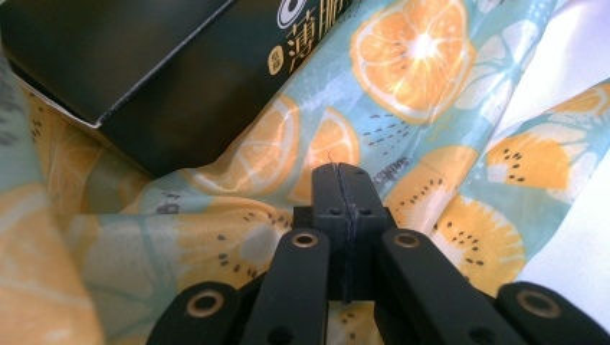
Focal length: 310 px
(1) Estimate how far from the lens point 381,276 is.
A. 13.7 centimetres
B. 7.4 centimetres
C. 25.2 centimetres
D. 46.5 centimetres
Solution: B. 7.4 centimetres
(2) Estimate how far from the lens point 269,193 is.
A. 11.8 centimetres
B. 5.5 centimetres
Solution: A. 11.8 centimetres
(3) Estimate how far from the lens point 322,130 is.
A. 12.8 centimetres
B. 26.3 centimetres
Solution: A. 12.8 centimetres
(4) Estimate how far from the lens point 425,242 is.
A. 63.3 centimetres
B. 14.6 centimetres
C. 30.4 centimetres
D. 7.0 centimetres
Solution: D. 7.0 centimetres
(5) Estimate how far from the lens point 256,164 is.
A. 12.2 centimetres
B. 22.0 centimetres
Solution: A. 12.2 centimetres
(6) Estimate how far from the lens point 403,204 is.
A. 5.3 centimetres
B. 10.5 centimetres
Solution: B. 10.5 centimetres
